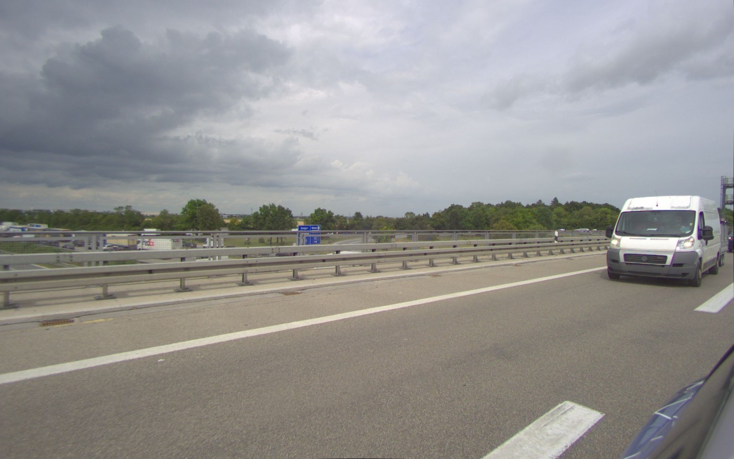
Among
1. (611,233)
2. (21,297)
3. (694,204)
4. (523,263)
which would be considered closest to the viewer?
(21,297)

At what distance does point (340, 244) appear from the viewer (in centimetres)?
1035

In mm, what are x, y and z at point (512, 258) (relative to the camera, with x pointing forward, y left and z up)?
(15952, -6326, -1358)

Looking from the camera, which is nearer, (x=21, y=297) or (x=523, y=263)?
(x=21, y=297)

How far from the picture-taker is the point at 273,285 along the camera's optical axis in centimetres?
857

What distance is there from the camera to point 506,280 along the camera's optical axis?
10447 mm

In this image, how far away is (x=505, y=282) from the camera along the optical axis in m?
10.1

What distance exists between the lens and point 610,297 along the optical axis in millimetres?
7958

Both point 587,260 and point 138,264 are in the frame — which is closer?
point 138,264

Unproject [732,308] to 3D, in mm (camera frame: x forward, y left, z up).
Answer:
(6974, -6808, -1469)

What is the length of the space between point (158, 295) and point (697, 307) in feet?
33.2

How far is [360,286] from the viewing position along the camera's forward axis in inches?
359

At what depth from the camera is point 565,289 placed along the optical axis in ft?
29.4

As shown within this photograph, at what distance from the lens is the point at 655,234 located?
33.9ft

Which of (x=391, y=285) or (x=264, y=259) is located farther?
(x=391, y=285)

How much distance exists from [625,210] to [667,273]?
247 cm

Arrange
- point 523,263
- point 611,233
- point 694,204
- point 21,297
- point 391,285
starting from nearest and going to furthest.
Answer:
point 21,297, point 391,285, point 694,204, point 611,233, point 523,263

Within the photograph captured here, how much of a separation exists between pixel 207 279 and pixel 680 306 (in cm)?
974

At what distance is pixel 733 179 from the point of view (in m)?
66.8

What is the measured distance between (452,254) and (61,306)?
10645 millimetres

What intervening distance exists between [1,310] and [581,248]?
25.0 meters

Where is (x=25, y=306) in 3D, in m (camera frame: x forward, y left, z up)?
(6.19, 5.49, -1.27)

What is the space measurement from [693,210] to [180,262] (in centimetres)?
1369
